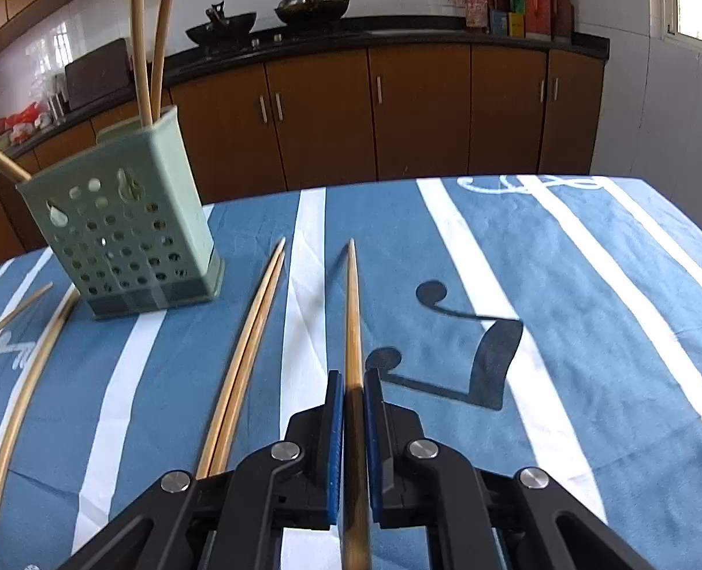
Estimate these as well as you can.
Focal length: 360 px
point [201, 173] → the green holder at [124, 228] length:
128.2 centimeters
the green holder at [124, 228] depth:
21.4 centimeters
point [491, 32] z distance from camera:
139.7 centimeters
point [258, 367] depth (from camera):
21.6 centimeters
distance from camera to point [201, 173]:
133.5 centimeters
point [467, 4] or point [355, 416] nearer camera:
point [355, 416]
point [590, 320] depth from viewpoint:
21.6 centimeters
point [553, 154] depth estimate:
145.9 centimeters
